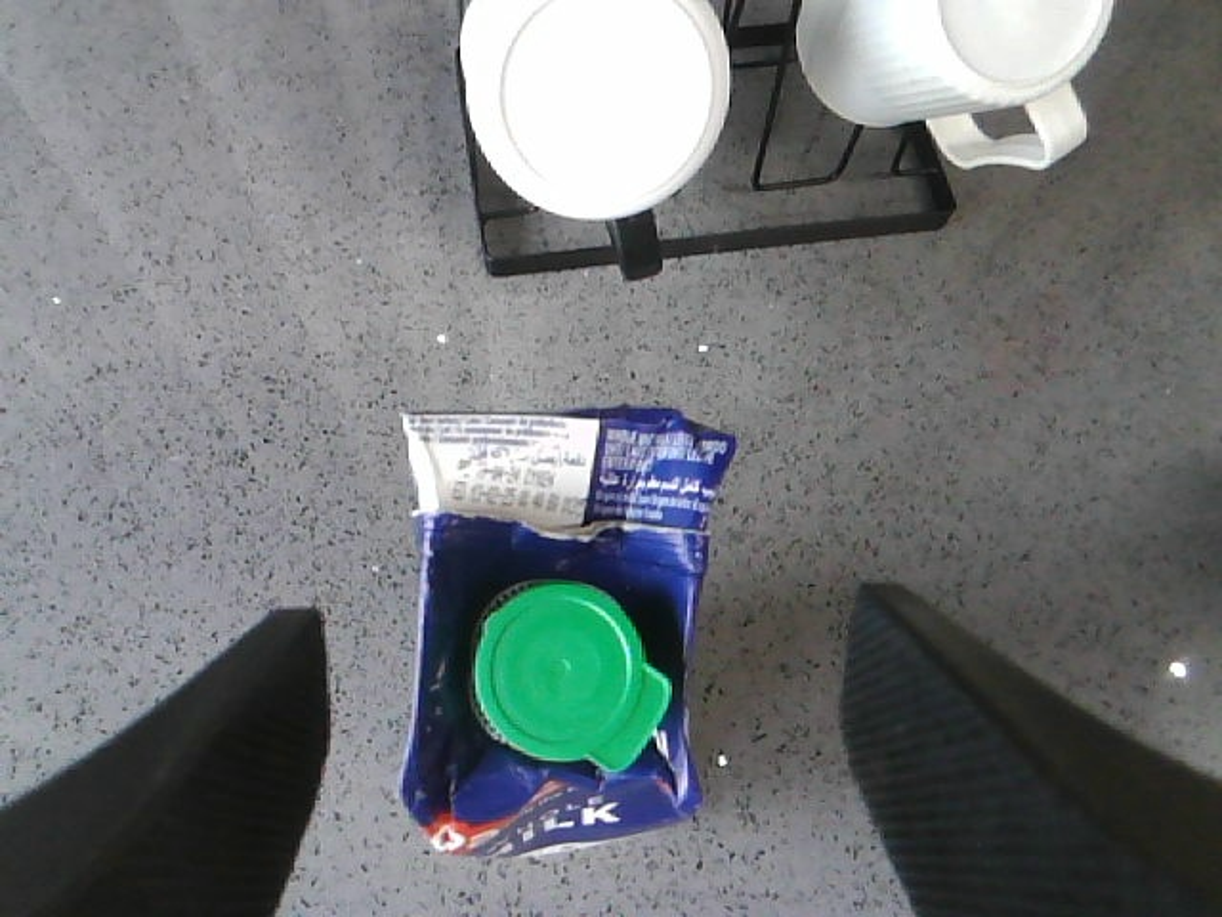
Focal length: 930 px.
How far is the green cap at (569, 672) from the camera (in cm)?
17.2
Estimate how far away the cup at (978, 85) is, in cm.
37.9
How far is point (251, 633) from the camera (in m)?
0.101
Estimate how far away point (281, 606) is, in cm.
36.8
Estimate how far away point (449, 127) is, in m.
0.475
